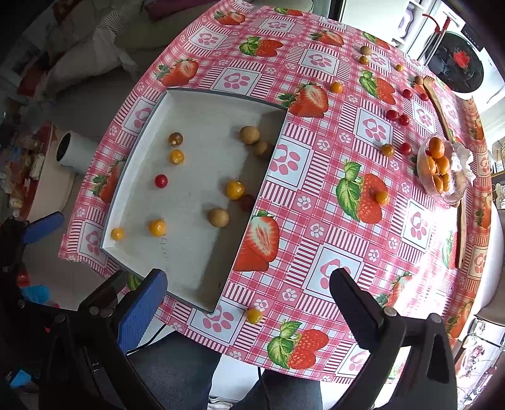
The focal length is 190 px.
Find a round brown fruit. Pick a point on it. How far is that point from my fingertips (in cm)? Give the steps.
Where the fingertips would meet: pixel (249, 268), depth ≈ 12.9 cm
Round brown fruit: pixel (218, 217), depth ≈ 23.7 cm
Ahead = object depth - fingertip depth = 23.7 - 12.9 = 10.8 cm
Right of the fingertips ≈ -3.7 cm
Down from the fingertips ≈ -3.4 cm
Total distance = √(ahead² + right² + down²) = √(10.8² + (-3.7)² + (-3.4)²) = 11.9 cm
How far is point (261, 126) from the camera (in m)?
0.268
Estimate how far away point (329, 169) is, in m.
0.256
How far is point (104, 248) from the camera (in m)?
0.251
